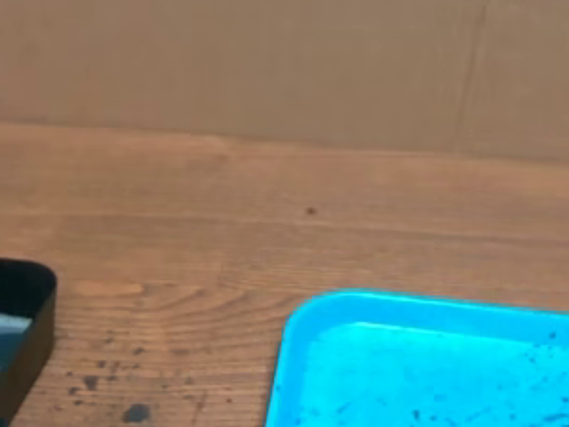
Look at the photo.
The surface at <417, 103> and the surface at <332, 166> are 11 centimetres apart.
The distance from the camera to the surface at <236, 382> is 33 centimetres.
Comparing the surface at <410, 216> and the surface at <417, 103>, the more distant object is the surface at <417, 103>.
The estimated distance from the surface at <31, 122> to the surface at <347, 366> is 43 centimetres.
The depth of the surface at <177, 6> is 57 centimetres.
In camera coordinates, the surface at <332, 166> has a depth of 57 centimetres.
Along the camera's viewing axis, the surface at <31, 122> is 62 centimetres out.
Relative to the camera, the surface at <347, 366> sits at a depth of 34 centimetres.
